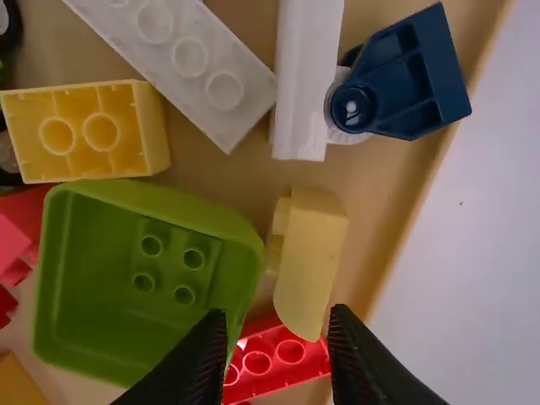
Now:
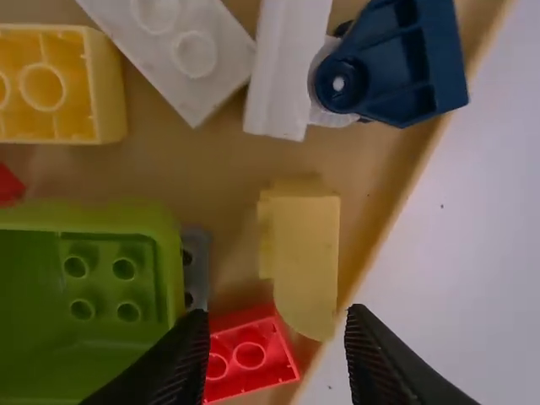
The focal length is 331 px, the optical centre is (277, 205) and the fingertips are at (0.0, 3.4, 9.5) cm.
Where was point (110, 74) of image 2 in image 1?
[155, 117]
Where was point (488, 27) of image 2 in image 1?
[485, 42]
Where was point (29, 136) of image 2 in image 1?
[92, 173]
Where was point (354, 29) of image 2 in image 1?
[362, 59]
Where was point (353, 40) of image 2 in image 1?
[362, 68]
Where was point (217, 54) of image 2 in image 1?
[243, 88]
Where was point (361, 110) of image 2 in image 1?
[373, 128]
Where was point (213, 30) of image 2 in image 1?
[239, 68]
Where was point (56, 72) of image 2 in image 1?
[112, 119]
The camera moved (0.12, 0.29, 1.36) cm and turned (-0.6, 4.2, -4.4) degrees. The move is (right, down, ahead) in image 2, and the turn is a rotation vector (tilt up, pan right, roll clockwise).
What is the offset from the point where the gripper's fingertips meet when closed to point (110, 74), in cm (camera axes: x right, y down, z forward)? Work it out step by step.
Same point in image 1: (155, 117)
Lens distortion: small
Corrected for the turn = (155, 117) rotated by (0.6, -4.2, 4.4) degrees = (134, 100)
Parallax in y = 100 - 74 = 26 px
Pixels from centre = 100 - 205 = -105 px
Depth = (focal length · move down - pixels from centre · move ahead) / parallax = (331 · 0.29 - (-105) · 1.36) / 26 = (95.99 - (-142.8)) / 26 = 238.79 / 26 = 9.2 cm
Right of the camera = (x - centre x) · depth / focal length = (110 - 277) · 9.2 / 331 = -4.6 cm
Down from the camera = (y - centre y) · depth / focal length = (74 - 205) · 9.2 / 331 = -3.6 cm
From the fingertips = (right, down, depth) - fingertips = (-4.6, -3.6, 9.2) - (0.0, 3.4, 9.5) = (-4.6, -7.0, -0.3) cm
Between the fingers? no
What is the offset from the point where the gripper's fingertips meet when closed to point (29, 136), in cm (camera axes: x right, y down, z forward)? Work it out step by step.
Same point in image 1: (92, 173)
Lens distortion: small
Corrected for the turn = (92, 173) rotated by (0.6, -4.2, 4.4) degrees = (62, 152)
Parallax in x = 62 - 29 = 33 px
Pixels from centre = 62 - 277 = -215 px
Depth = (focal length · move right - pixels from centre · move ahead) / parallax = (331 · 0.12 - (-215) · 1.36) / 33 = (39.72 - (-292.4)) / 33 = 332.12 / 33 = 10.1 cm
Right of the camera ≈ -7.7 cm
Down from the camera ≈ -2.2 cm
From the fingertips = (right, down, depth) - fingertips = (-7.7, -2.2, 10.1) - (0.0, 3.4, 9.5) = (-7.7, -5.6, 0.6) cm
Between the fingers? no
